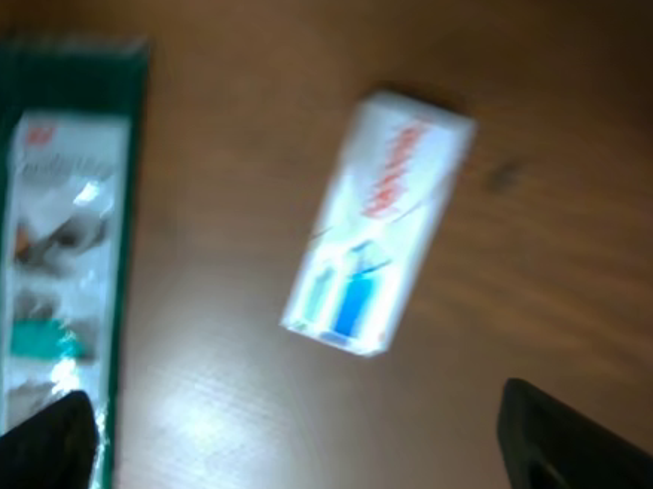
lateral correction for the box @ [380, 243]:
right
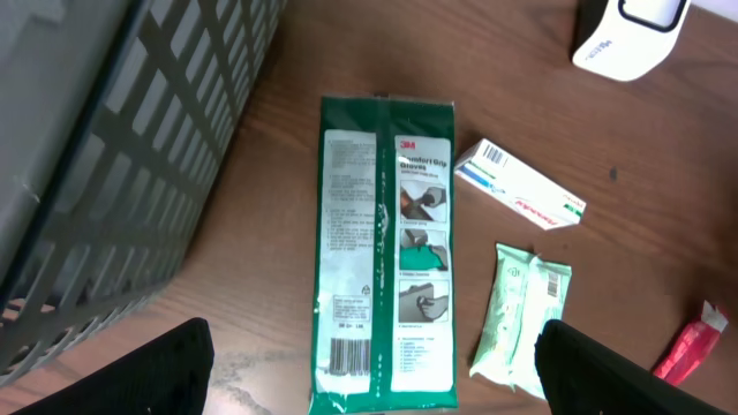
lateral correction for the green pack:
right
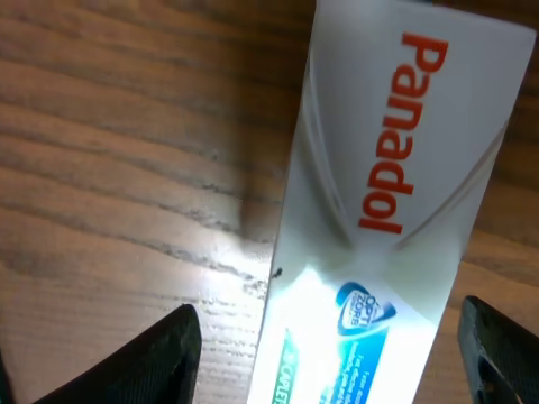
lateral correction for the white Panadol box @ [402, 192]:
right
